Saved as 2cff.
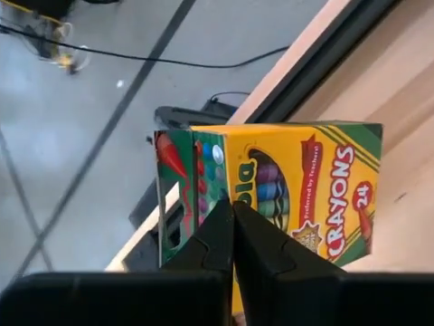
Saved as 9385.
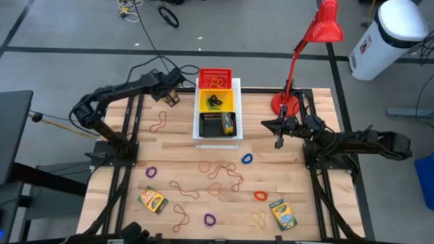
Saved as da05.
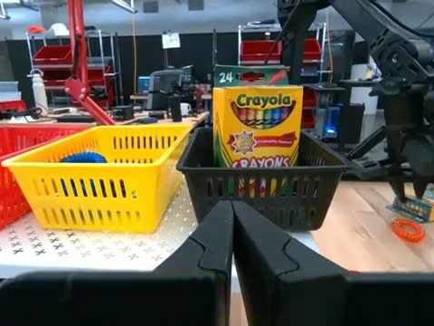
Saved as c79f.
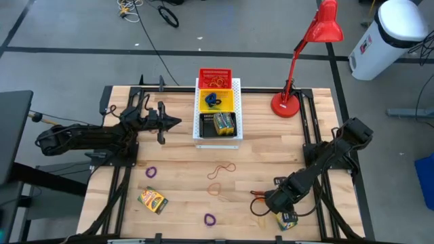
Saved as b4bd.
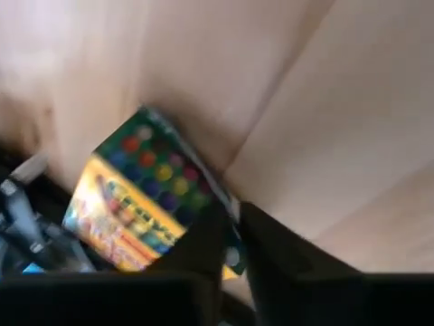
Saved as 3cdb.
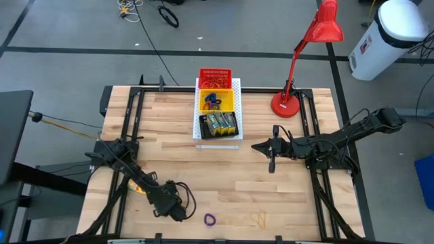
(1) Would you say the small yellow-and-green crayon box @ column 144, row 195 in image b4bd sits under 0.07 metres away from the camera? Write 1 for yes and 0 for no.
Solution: 0
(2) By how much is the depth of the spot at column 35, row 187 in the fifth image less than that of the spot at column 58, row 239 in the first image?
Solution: 1.88 metres.
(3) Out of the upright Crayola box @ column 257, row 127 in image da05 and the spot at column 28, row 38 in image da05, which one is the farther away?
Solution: The spot at column 28, row 38 in image da05.
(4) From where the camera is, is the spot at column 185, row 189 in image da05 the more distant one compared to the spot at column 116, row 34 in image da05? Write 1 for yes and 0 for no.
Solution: 0
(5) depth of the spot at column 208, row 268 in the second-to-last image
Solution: 0.06 metres.
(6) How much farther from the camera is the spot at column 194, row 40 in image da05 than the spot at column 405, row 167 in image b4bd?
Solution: 4.37 metres.
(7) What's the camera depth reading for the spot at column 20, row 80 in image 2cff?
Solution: 2.43 metres.
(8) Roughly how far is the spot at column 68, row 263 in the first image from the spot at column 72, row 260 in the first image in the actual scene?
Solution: 0.05 metres.
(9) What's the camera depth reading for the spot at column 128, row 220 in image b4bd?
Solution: 0.11 metres.
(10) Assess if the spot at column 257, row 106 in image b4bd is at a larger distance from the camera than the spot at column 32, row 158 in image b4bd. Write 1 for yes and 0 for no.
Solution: 0
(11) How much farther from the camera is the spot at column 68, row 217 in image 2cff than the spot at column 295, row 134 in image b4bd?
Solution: 1.91 metres.
